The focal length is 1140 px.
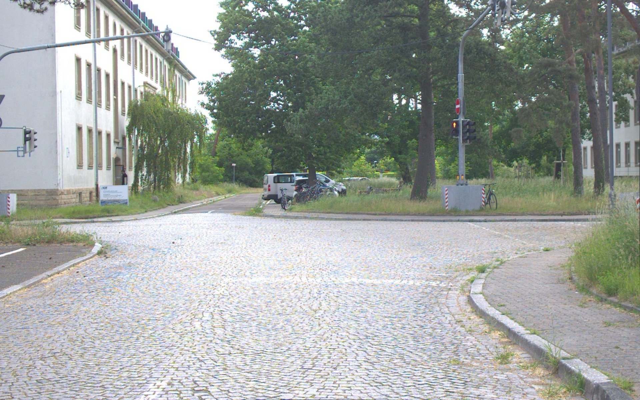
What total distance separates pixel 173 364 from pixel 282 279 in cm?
766

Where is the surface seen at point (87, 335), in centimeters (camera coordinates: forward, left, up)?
(1101, 222, -134)

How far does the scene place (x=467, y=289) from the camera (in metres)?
15.8

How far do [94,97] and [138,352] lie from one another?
51.1 meters

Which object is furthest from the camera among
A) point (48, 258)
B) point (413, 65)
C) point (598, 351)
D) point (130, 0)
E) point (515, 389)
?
point (130, 0)

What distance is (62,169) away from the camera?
5285 cm

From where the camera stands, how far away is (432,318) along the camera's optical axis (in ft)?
41.1

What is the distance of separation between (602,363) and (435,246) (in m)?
15.6

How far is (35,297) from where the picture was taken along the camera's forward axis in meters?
15.5

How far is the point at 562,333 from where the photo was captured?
10.5 metres

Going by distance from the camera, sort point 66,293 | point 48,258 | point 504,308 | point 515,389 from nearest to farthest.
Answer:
point 515,389 → point 504,308 → point 66,293 → point 48,258

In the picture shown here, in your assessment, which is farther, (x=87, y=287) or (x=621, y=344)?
(x=87, y=287)

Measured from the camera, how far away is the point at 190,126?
235 feet

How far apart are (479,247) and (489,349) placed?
13.9 metres

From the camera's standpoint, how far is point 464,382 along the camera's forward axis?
8.50 meters

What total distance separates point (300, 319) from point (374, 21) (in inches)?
1344

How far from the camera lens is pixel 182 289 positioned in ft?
50.7

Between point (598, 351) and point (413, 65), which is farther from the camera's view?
point (413, 65)

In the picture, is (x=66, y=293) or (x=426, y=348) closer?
(x=426, y=348)

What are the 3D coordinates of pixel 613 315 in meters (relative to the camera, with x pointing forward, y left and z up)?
(11.52, -2.99, -1.20)

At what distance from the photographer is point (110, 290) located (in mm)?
15623

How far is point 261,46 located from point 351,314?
173 ft

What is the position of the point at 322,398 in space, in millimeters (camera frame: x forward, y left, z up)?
(7863, -29, -1385)
